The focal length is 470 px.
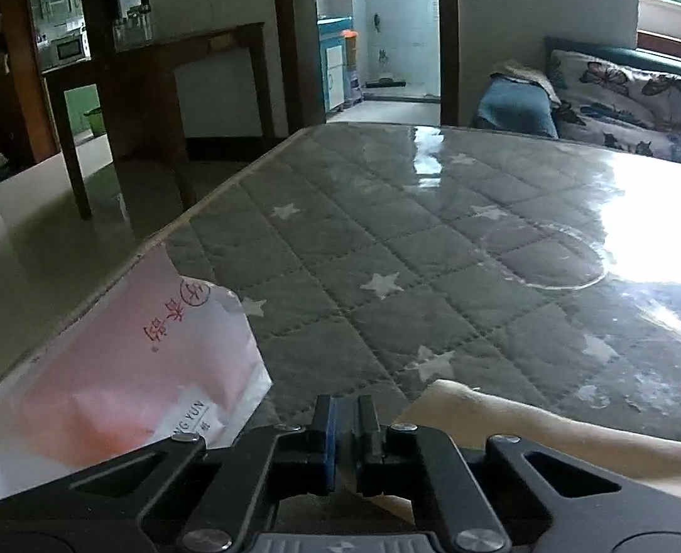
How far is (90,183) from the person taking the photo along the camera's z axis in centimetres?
264.7

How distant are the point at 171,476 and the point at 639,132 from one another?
5.671 feet

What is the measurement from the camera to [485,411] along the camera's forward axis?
17.2cm

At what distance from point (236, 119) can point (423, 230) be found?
7.496 ft

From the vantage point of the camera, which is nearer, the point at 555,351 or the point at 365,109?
the point at 555,351

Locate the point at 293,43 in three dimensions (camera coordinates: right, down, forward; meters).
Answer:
(-0.227, -1.132, 2.060)

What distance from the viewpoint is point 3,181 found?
3121mm

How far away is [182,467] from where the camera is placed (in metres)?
0.081

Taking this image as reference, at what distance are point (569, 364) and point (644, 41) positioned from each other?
2182mm

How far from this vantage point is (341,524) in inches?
5.95

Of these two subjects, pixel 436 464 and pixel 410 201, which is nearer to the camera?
pixel 436 464

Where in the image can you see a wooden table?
(153, 103)

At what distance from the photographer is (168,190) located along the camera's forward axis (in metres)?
2.326

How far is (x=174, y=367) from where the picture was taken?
0.159m

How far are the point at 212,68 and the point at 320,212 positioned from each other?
7.447ft

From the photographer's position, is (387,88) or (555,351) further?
(387,88)

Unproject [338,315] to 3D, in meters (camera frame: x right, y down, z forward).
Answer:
(-0.001, 0.021, 0.251)

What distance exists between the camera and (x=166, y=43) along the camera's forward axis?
1.521 meters
